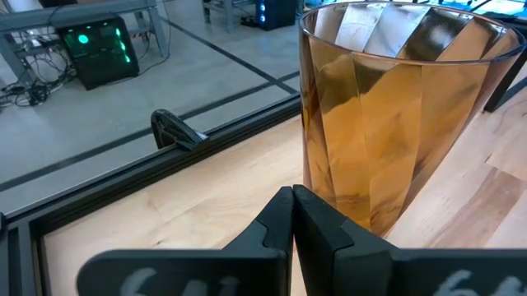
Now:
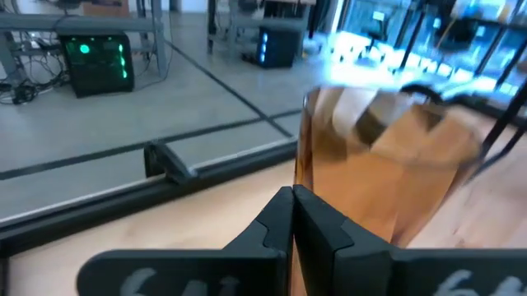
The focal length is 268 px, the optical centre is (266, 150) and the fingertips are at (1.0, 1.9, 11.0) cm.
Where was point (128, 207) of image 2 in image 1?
[145, 178]
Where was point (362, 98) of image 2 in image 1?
[371, 12]
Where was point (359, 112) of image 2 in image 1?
[367, 27]
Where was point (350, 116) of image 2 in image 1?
[356, 35]
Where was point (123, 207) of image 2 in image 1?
[140, 178]
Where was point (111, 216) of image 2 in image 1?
[130, 188]
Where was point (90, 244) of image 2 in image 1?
[115, 218]
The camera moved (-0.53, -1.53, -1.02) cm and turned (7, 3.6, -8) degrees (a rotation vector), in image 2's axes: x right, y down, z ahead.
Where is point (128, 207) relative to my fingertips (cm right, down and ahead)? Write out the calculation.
Same point in image 1: (145, 178)
Lens distortion: small, but there's too little parallax to triangulate reliably
Estimated depth ≈ 25.9 cm
Right of the camera = (x - centre x) * depth / focal length = (128 - 266) * 25.9 / 268 = -13.3 cm
Down from the camera = (y - centre y) * depth / focal length = (207 - 150) * 25.9 / 268 = 5.5 cm
Offset = (right, down, depth) - fingertips = (-13.3, 5.5, 25.9) - (1.0, 1.9, 11.0) = (-14.3, 3.6, 14.9) cm
Between the fingers? no
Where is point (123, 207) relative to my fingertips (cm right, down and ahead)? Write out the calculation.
Same point in image 1: (140, 178)
Lens distortion: small
Corrected for the turn = (140, 178) rotated by (-7, -3.6, 8) degrees = (111, 193)
Shift in y = 193 - 207 = -14 px
Pixels from centre = 193 - 150 = 43 px
Depth = (focal length * move down - pixels from centre * move ahead) / shift = (268 * (-1.53) - 43 * (-1.02)) / (-14) = (-410.04 - (-43.86)) / (-14) = -366.18 / (-14) = 26.2 cm
Right of the camera = (x - centre x) * depth / focal length = (123 - 266) * 26.2 / 268 = -14.0 cm
Down from the camera = (y - centre y) * depth / focal length = (207 - 150) * 26.2 / 268 = 5.6 cm
Offset = (right, down, depth) - fingertips = (-14.0, 5.6, 26.2) - (1.0, 1.9, 11.0) = (-15.0, 3.7, 15.2) cm
Between the fingers? no
